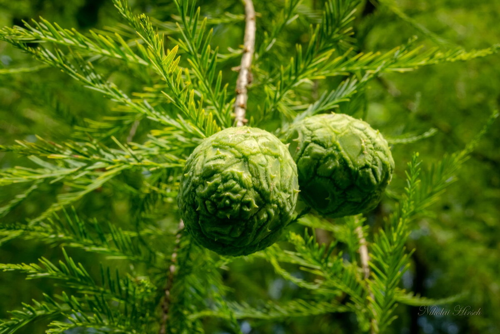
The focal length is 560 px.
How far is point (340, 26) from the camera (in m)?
0.159
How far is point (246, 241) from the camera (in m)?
0.129
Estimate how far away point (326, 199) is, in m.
0.146
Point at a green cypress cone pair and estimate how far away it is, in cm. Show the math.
Pixel: (271, 180)
Endpoints: (179, 208), (388, 150)
Size in the image = √((388 − 179)² + (208 − 150)²) = 217 px
True size ≈ 5.0 cm
Distance = focal length × true size ÷ size in the image = 560 × 5.0 ÷ 217 = 12.9 cm
